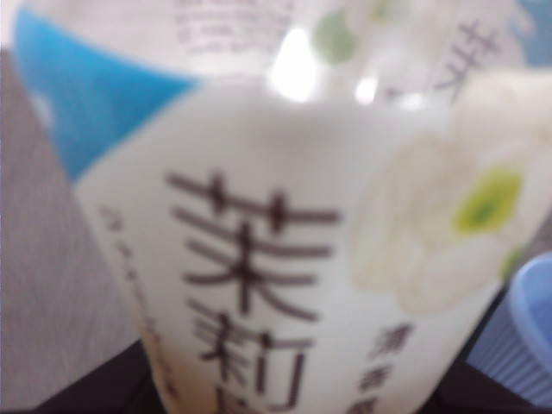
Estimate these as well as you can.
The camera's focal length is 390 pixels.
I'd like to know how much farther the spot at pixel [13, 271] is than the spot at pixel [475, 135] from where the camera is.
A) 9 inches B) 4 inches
A
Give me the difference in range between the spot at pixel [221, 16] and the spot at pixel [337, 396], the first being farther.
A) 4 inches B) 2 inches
B
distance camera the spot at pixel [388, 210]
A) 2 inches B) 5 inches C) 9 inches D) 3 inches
D
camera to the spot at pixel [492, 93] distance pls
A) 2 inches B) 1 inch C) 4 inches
C
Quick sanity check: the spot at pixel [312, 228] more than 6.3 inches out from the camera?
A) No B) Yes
A
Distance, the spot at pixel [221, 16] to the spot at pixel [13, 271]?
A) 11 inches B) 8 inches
A
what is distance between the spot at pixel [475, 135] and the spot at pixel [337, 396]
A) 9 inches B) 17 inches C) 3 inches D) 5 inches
C
